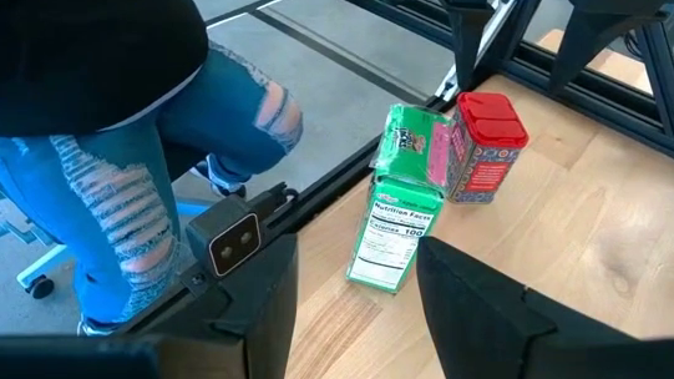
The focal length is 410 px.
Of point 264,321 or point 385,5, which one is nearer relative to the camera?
point 264,321

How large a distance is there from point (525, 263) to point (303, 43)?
1945mm

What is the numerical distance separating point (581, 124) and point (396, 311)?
1.127 ft

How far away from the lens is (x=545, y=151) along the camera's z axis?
447 mm

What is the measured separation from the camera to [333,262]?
33.4cm

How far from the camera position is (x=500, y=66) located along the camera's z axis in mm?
531

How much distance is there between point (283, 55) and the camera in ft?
6.517

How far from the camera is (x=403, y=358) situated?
28.8 centimetres

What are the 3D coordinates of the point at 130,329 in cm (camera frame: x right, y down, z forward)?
(-14.5, 9.8, 27.9)

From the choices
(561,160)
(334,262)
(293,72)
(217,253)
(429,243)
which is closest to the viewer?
(429,243)

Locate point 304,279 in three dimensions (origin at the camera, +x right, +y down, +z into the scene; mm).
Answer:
(-26, 71, 321)

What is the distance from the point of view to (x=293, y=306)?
3.78 inches

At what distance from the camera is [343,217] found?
0.366m

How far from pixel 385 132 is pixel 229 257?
144 millimetres

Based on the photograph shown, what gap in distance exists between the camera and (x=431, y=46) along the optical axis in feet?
7.004

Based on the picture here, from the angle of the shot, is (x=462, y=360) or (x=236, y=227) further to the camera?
(x=236, y=227)

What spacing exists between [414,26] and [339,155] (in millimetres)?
967

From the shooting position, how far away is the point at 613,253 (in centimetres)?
36.4

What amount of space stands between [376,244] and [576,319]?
20.6 cm

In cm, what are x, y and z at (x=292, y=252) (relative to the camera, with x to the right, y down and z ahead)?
(-1.0, 1.4, 9.4)

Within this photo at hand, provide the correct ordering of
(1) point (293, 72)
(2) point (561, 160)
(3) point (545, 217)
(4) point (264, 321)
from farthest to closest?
(1) point (293, 72)
(2) point (561, 160)
(3) point (545, 217)
(4) point (264, 321)

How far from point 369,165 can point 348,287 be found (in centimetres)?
13.7

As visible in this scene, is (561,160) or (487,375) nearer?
(487,375)
